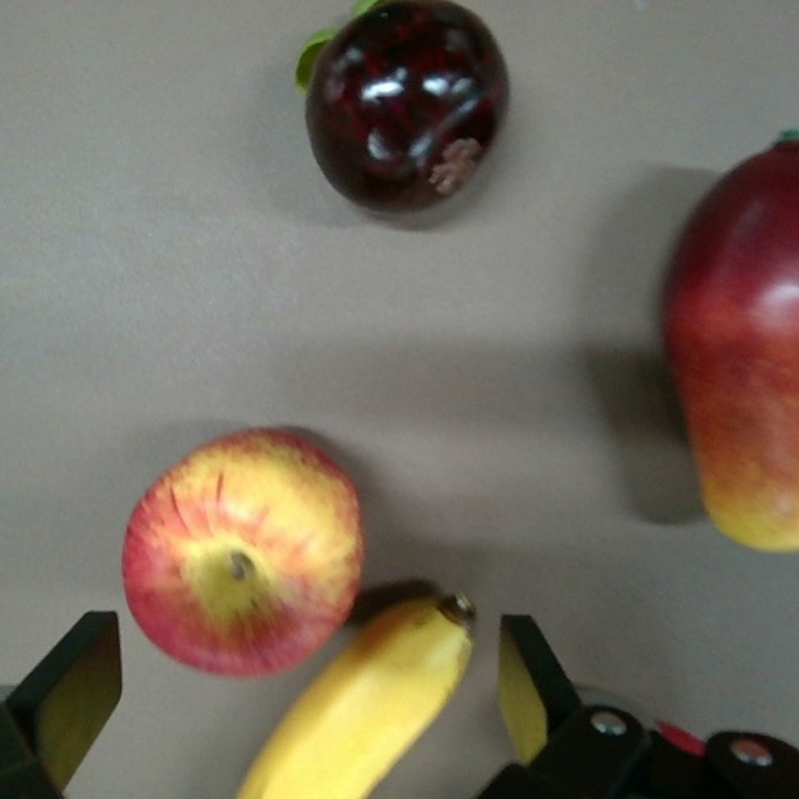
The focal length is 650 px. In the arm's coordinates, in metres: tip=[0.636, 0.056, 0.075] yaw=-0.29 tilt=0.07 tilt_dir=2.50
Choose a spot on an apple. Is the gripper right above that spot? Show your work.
Apple: pixel (242, 550)
Where the gripper would land: (317, 621)
Error right in the image ~ -0.020 m
Error up in the image ~ 0.021 m
Image right, in the arm's axes = (cos(yaw), sin(yaw)) = (cos(-0.29), sin(-0.29)) = (0.958, -0.286)
Image up, in the arm's axes = (-sin(yaw), cos(yaw)) = (0.286, 0.958)
Move = error right * image right + error up * image up = -0.020 * (0.958, -0.286) + 0.021 * (0.286, 0.958) = (-0.013, 0.026) m
Goal = tip + move = (0.636, 0.056) + (-0.013, 0.026) = (0.623, 0.082) m
Length of the move = sqrt((-0.013)**2 + 0.026**2) = 0.029 m
Lined up (within 0.02 m)? 0.029 >= 0.02, so no
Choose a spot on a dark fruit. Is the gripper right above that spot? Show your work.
Dark fruit: pixel (403, 100)
Where the gripper would land: (317, 621)
Error right in the image ~ 0.027 m
Error up in the image ~ 0.145 m
Image right, in the arm's axes = (cos(yaw), sin(yaw)) = (cos(-0.29), sin(-0.29)) = (0.958, -0.286)
Image up, in the arm's axes = (-sin(yaw), cos(yaw)) = (0.286, 0.958)
Move = error right * image right + error up * image up = 0.027 * (0.958, -0.286) + 0.145 * (0.286, 0.958) = (0.067, 0.131) m
Goal = tip + move = (0.636, 0.056) + (0.067, 0.131) = (0.703, 0.187) m
Length of the move = sqrt(0.067**2 + 0.131**2) = 0.147 m
Lined up (within 0.02 m)? 0.147 >= 0.02, so no
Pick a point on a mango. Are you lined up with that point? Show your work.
Mango: pixel (778, 343)
Where the gripper would land: (317, 621)
Error right in the image ~ 0.127 m
Error up in the image ~ 0.075 m
Image right, in the arm's axes = (cos(yaw), sin(yaw)) = (cos(-0.29), sin(-0.29)) = (0.958, -0.286)
Image up, in the arm's axes = (-sin(yaw), cos(yaw)) = (0.286, 0.958)
Move = error right * image right + error up * image up = 0.127 * (0.958, -0.286) + 0.075 * (0.286, 0.958) = (0.143, 0.036) m
Goal = tip + move = (0.636, 0.056) + (0.143, 0.036) = (0.779, 0.092) m
Length of the move = sqrt(0.143**2 + 0.036**2) = 0.147 m
Lined up (within 0.02 m)? 0.147 >= 0.02, so no
